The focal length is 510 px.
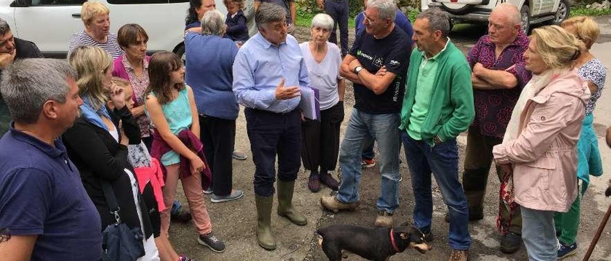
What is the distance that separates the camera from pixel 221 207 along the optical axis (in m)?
4.28

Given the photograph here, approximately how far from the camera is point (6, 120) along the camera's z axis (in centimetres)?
306

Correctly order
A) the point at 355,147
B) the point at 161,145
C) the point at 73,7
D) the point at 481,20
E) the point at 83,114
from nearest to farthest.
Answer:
the point at 83,114 < the point at 161,145 < the point at 355,147 < the point at 73,7 < the point at 481,20

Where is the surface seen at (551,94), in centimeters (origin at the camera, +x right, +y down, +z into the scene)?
(129, -19, 268)

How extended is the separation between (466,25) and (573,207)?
30.9 ft

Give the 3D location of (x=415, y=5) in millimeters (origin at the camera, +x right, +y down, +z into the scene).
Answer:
(2895, -3297, 13406)

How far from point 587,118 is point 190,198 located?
2.79m

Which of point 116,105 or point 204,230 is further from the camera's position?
point 204,230

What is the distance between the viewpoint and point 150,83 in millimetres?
3238

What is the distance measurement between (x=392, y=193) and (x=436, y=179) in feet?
1.82

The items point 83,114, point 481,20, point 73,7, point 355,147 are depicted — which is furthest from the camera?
point 481,20

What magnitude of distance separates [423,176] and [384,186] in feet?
1.28

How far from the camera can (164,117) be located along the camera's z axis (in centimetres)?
322

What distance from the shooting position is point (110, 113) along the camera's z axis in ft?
8.99

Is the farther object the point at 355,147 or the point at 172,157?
the point at 355,147

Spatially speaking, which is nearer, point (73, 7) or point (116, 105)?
point (116, 105)

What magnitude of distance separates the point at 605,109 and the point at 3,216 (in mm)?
6821

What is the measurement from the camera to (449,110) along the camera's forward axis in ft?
10.6

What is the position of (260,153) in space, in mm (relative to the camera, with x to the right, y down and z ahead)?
(-313, 161, 3539)

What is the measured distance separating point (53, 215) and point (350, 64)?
241 cm

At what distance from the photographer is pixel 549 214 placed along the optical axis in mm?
2889

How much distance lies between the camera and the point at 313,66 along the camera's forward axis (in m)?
4.26

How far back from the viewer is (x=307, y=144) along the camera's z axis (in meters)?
4.54
